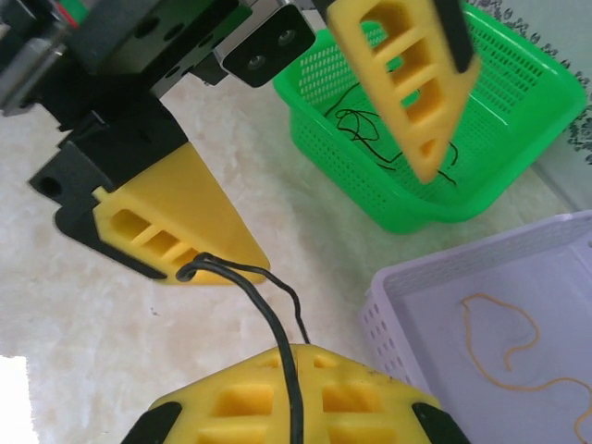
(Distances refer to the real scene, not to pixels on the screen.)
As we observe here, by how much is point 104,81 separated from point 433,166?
9.7 centimetres

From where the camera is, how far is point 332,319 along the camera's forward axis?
344 millimetres

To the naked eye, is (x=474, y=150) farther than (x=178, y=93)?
Yes

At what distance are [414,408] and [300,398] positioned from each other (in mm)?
20

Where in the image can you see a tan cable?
[510,351]

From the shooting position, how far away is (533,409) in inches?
13.10

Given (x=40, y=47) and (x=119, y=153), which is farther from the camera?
(x=119, y=153)

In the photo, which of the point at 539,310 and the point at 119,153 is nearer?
the point at 119,153

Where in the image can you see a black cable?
(275, 321)

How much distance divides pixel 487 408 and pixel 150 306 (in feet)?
1.038

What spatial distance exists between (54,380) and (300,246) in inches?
9.32

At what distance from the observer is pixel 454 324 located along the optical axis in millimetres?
362

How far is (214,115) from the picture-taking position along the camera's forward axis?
451 millimetres

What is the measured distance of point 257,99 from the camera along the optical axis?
0.480 metres

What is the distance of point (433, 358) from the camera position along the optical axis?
0.340 metres

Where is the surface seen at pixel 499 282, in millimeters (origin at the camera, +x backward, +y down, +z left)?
(-397, 62, -223)

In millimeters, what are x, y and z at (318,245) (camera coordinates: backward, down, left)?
(-383, 21, -24)

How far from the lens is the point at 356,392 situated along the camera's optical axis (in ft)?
0.234

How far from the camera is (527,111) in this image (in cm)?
50.8
